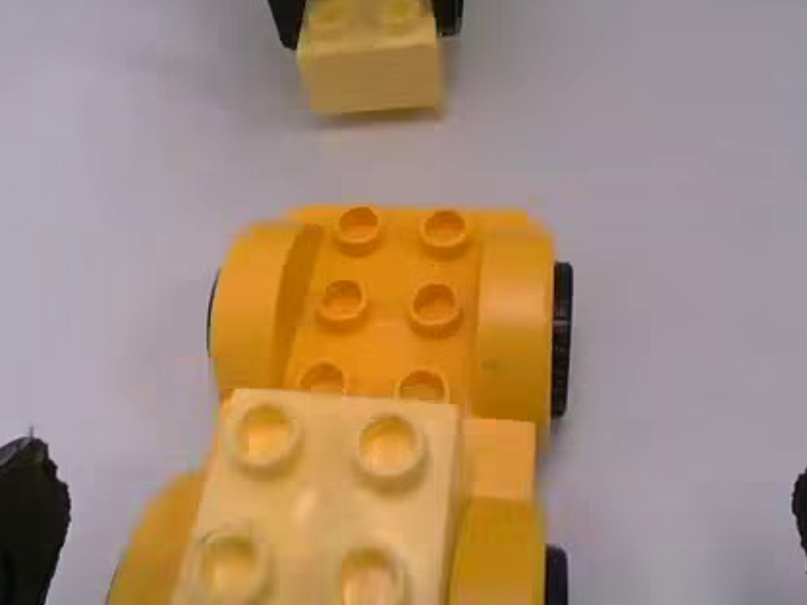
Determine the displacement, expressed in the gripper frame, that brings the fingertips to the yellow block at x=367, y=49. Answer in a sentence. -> The move is 1.2 cm left, 3.0 cm up and 9.9 cm forward.
